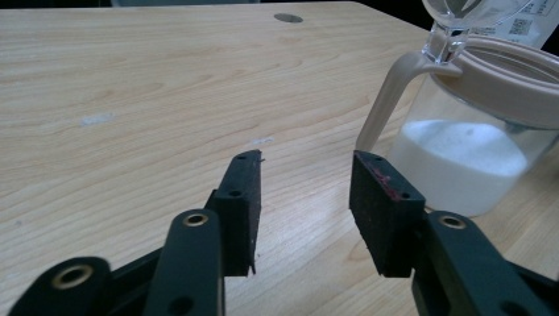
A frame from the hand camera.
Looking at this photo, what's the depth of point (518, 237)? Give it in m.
0.181 m.
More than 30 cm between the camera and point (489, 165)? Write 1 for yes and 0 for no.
0
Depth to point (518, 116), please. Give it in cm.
13.6 cm.
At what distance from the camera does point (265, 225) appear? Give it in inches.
6.4 in.
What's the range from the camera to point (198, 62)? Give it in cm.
30.6 cm.
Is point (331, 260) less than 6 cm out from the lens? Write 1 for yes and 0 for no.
0
